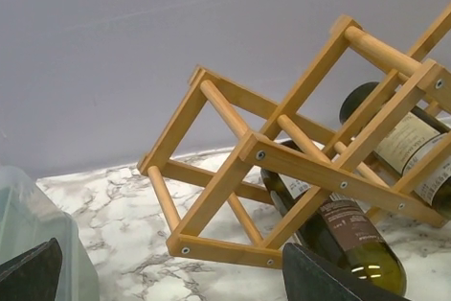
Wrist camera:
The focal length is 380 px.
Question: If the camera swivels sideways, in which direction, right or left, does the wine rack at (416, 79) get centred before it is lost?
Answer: Right.

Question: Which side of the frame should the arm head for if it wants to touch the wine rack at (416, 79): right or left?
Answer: Right.

